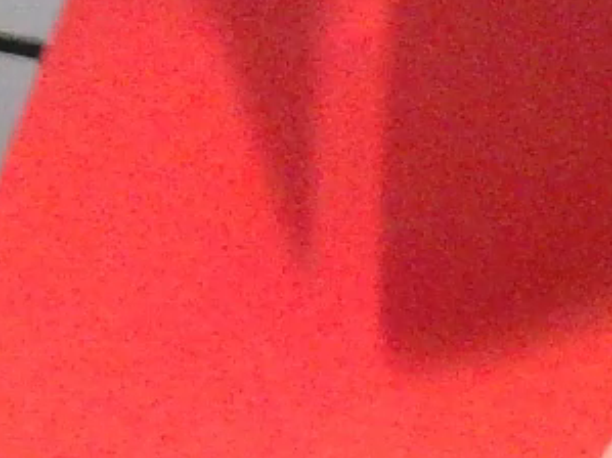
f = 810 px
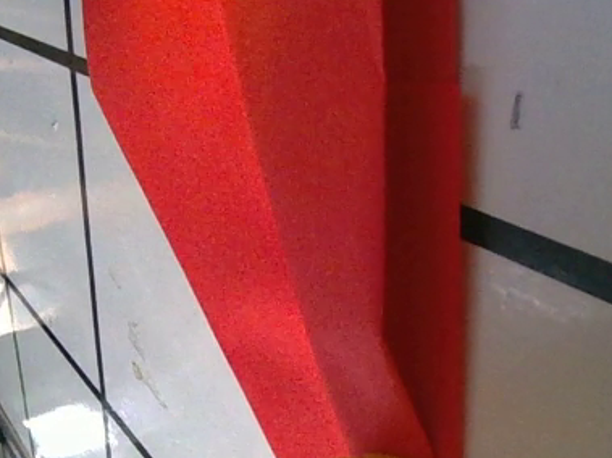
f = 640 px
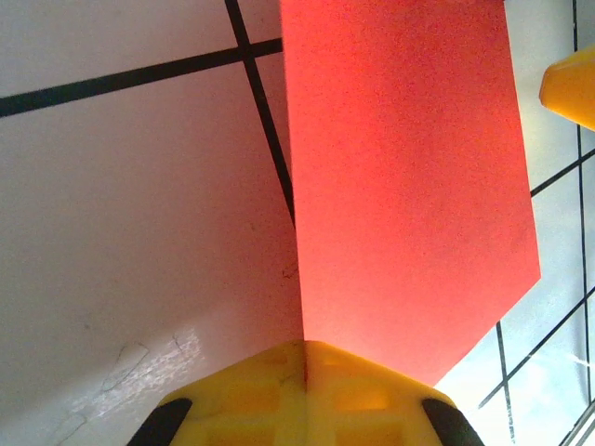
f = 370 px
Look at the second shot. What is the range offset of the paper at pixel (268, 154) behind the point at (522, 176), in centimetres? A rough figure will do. Roughly 3cm.
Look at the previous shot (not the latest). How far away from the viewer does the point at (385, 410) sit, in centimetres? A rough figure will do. Roughly 8cm.
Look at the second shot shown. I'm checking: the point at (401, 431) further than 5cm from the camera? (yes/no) Yes.
